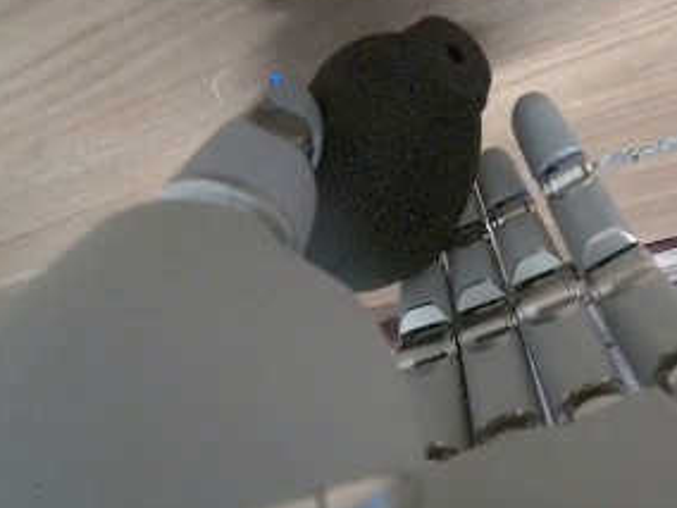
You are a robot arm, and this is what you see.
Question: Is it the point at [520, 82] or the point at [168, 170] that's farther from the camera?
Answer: The point at [168, 170]

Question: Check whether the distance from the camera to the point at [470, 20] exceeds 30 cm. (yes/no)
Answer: No

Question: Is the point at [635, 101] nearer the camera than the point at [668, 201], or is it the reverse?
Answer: The point at [635, 101]

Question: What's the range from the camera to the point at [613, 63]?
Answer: 18.9 cm

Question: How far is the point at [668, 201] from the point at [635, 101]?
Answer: 18.1 cm

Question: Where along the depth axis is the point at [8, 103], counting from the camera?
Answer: 19.9 cm

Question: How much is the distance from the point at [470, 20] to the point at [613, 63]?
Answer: 6.7 cm

